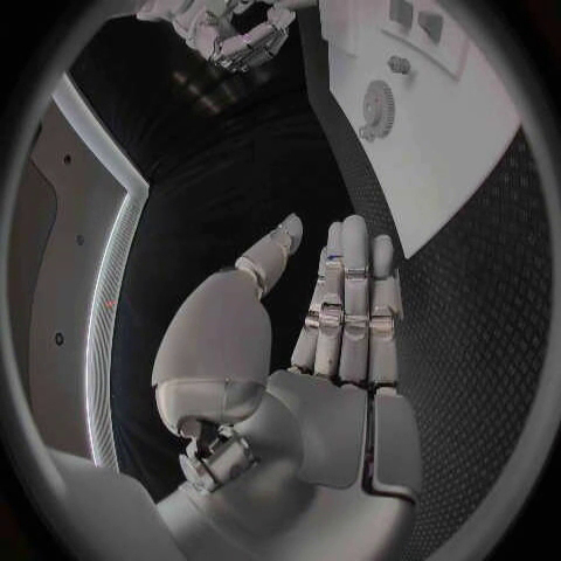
The distance between the lens and the spot at <222, 209> is 103.4 centimetres.
Between the spot at <403, 247> and the spot at <250, 129>, the one that lies farther from the camera is the spot at <250, 129>.
The distance of the spot at <222, 209> from the spot at <250, 129> is about 71.0 centimetres.
Of the two, the spot at <268, 174> and the spot at <212, 153>, the farther is the spot at <212, 153>.
